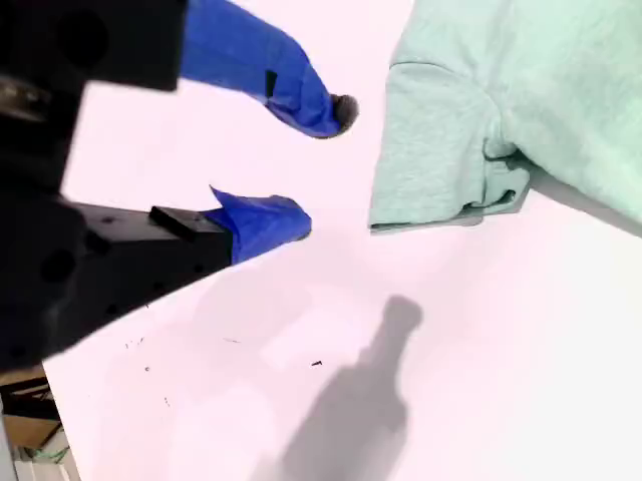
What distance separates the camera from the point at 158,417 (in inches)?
7.40

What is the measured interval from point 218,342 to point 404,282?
0.091m

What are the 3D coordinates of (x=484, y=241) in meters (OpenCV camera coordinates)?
(0.046, 0.003, 0.141)

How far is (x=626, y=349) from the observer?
0.111 m

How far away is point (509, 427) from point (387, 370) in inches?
1.51

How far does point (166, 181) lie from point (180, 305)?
0.337 ft

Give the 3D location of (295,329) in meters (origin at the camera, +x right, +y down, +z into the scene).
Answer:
(-0.019, 0.042, 0.168)

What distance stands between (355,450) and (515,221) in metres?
0.093

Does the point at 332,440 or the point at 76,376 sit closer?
the point at 332,440

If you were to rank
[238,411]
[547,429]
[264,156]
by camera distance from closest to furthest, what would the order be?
[547,429] < [238,411] < [264,156]

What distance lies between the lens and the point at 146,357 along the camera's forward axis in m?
0.208

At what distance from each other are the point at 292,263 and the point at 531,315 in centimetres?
9.7

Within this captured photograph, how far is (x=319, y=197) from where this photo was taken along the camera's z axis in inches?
7.59

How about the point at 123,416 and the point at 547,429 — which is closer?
the point at 547,429

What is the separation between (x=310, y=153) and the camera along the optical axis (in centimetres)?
21.0

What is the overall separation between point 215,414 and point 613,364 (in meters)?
0.139

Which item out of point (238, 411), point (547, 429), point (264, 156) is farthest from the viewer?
point (264, 156)

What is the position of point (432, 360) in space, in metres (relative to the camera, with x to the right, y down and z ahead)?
(0.028, 0.044, 0.134)

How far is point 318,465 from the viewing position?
0.140 m

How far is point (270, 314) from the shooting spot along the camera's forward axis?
0.179 meters

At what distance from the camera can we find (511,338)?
0.125 metres

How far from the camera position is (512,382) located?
0.396 feet

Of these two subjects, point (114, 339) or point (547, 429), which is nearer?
point (547, 429)
